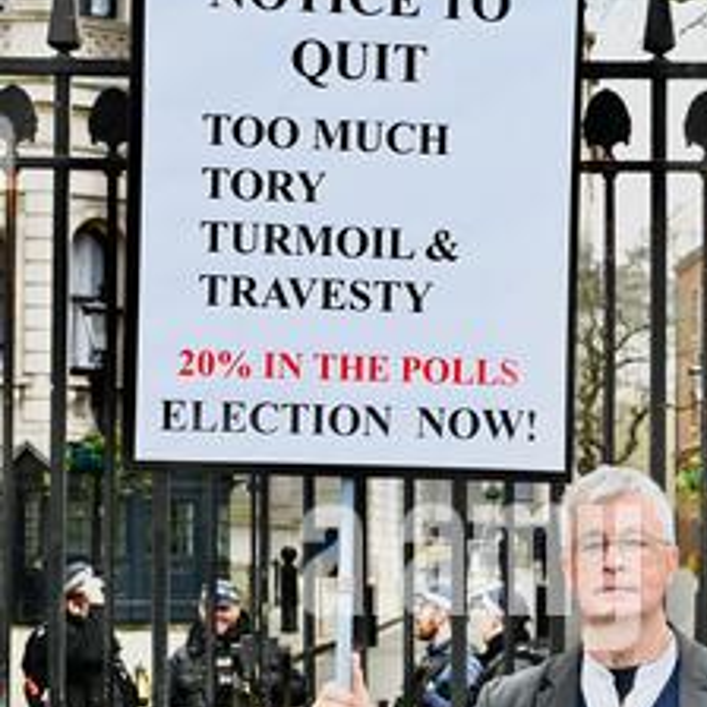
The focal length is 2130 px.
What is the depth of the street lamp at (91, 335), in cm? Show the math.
Edges: (89, 297), (89, 372)
True size ≈ 21.0 cm
Size in pixels = 372 - 297 = 75 px
Distance from the camera = focal length * true size / size in pixels = 2130 * 21.0 / 75 = 596.4 cm
